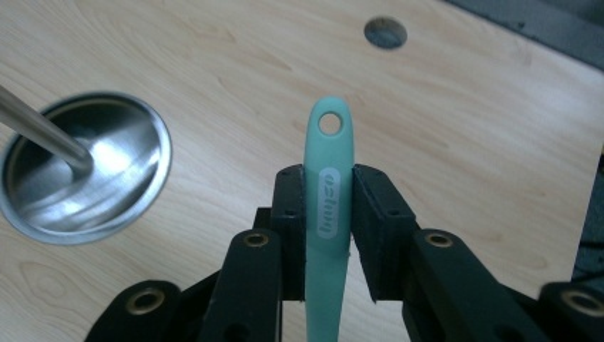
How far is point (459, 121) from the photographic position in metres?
0.312

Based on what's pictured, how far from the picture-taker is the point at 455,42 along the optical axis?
1.150ft

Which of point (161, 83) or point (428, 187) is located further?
point (161, 83)

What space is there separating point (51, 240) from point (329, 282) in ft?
0.845

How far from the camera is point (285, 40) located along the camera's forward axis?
1.116 feet

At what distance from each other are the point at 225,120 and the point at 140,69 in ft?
0.362

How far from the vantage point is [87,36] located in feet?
1.084

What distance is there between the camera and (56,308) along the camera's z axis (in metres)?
0.233

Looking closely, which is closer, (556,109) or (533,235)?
(533,235)

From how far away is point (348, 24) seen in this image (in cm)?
35.2

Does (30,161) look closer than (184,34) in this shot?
Yes

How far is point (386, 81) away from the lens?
0.325 meters

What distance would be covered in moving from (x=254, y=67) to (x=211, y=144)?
3.83 inches

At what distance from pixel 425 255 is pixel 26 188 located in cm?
33.0

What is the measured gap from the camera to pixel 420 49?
13.55 inches

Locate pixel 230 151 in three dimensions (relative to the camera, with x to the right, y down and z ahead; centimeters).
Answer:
(-6.6, -1.8, 28.8)

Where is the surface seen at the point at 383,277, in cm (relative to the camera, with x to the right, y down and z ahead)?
(2.1, 2.7, 7.7)

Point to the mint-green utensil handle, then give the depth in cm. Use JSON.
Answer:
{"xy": [328, 177], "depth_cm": 9.6}
